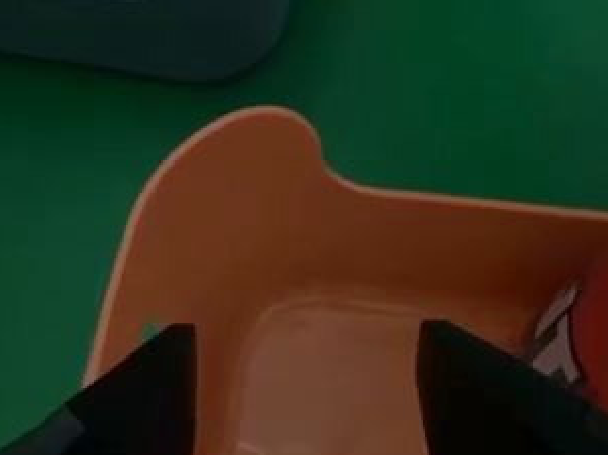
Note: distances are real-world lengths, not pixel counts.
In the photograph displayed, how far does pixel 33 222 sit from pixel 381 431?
186mm

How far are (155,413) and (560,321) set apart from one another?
0.144 metres

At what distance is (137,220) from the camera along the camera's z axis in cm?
17.7

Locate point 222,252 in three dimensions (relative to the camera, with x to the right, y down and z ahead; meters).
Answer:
(-0.029, 0.009, 0.236)

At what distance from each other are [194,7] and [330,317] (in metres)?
0.144

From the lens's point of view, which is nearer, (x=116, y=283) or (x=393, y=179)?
(x=116, y=283)

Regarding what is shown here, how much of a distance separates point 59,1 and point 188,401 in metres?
0.241

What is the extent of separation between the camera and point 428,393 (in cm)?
10.0

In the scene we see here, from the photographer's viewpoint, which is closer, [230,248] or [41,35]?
[230,248]

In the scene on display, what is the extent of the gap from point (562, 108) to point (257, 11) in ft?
0.526

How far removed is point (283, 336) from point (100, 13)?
0.161 meters

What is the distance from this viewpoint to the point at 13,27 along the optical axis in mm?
312

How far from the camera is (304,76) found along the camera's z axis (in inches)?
13.83

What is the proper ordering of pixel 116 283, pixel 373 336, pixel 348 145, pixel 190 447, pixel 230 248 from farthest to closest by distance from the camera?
1. pixel 348 145
2. pixel 373 336
3. pixel 230 248
4. pixel 116 283
5. pixel 190 447

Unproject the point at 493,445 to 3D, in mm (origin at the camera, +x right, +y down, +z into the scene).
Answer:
(22, 25, 80)

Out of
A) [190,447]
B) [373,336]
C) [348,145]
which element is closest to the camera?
[190,447]

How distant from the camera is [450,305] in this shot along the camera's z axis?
29.0cm

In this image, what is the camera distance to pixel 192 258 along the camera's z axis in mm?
219

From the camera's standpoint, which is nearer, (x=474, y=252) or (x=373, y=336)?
(x=474, y=252)

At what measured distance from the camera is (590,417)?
76mm

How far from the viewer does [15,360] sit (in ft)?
0.924

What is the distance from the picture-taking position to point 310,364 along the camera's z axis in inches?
11.14

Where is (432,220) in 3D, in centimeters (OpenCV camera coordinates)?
(4.5, -0.2, 24.3)
